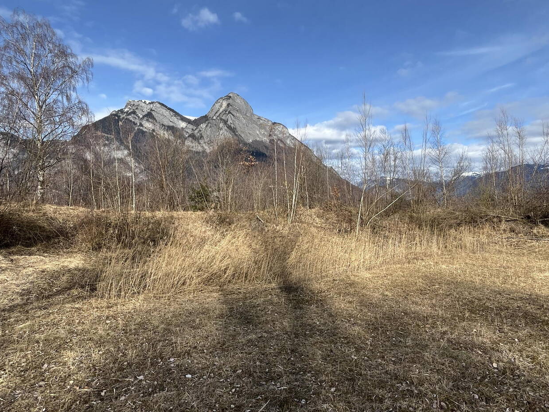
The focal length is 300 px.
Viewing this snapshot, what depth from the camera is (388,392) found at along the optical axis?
2279 mm

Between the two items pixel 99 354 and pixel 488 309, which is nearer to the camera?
pixel 99 354

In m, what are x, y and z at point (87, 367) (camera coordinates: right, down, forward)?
(-1.60, 1.39, 2.69)

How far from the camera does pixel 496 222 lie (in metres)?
11.2

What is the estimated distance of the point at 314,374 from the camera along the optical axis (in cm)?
254

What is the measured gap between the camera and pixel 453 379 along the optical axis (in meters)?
2.40

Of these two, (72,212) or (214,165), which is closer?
(72,212)

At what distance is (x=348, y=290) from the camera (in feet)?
16.8

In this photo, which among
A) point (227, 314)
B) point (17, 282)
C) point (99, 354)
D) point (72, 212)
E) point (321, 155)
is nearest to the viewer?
point (99, 354)

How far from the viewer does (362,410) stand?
210 centimetres

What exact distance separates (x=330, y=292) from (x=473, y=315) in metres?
2.03

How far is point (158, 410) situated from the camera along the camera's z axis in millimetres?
2143

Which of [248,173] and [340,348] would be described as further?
[248,173]

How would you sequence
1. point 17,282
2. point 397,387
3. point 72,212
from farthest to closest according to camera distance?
point 72,212 → point 17,282 → point 397,387

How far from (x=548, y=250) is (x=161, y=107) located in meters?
55.8

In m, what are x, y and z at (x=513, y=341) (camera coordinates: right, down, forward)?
(2.48, 1.40, 3.04)

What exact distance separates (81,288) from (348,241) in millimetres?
5579

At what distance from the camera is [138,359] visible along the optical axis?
2.82m

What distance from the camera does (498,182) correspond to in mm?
13131

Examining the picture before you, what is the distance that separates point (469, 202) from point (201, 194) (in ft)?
37.7

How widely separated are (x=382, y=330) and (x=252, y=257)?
3118 millimetres

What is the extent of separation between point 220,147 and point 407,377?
14.8m

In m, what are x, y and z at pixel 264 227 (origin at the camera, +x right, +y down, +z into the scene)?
(-0.30, 0.70, 9.97)
